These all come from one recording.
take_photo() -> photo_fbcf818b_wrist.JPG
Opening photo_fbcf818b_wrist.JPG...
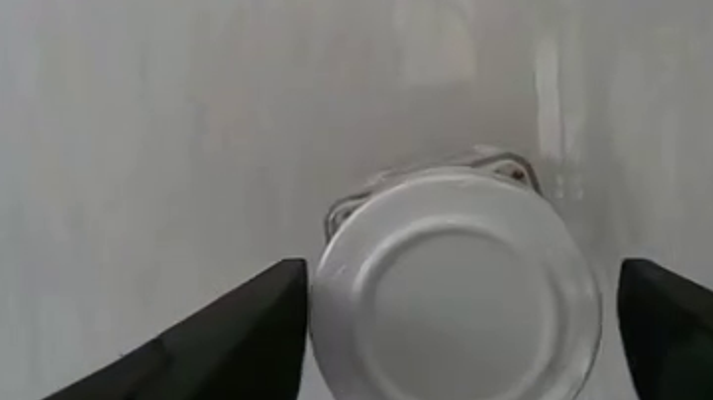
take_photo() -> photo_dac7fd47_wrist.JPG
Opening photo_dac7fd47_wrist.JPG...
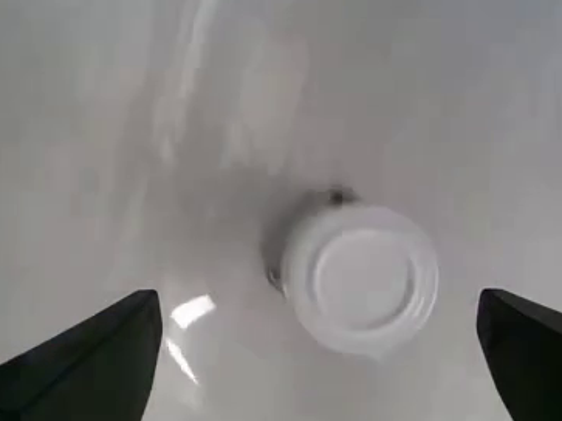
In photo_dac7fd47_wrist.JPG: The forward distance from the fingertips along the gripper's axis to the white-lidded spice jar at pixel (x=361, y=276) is 35 mm.
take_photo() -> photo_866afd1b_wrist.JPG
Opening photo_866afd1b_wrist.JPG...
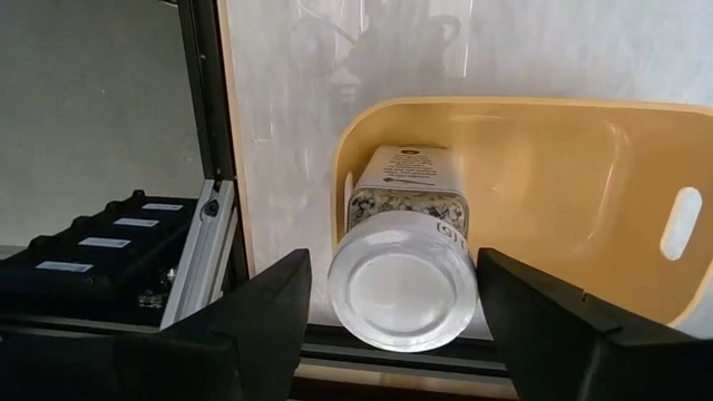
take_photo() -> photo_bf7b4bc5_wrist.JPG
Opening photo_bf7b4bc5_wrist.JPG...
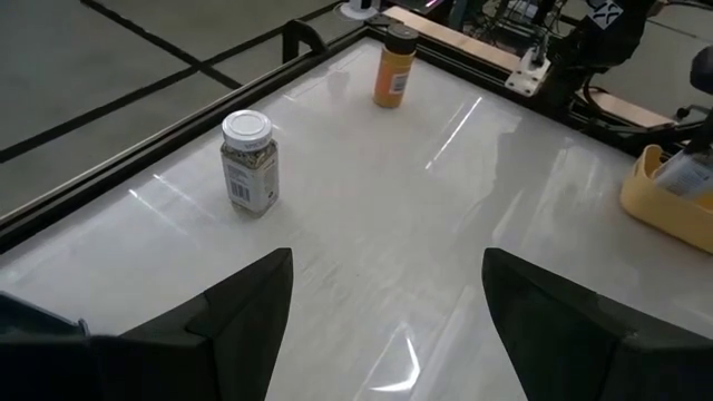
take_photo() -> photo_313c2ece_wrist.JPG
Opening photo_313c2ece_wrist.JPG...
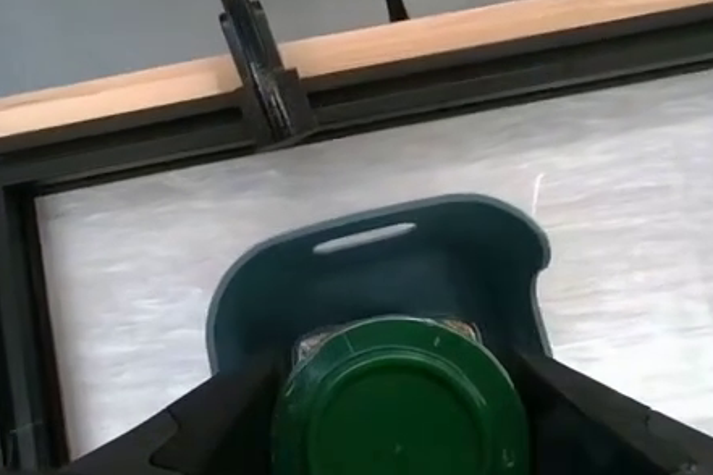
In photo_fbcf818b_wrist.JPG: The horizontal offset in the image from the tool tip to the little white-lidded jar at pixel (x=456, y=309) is 3 mm to the left.
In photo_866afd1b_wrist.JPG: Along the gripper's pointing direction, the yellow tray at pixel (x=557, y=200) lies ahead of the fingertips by 94 mm.
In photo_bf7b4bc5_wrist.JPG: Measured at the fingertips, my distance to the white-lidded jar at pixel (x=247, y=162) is 258 mm.
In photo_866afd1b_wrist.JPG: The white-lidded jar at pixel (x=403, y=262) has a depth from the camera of 106 mm.
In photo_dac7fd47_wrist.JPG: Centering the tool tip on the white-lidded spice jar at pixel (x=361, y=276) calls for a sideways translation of 14 mm to the right.
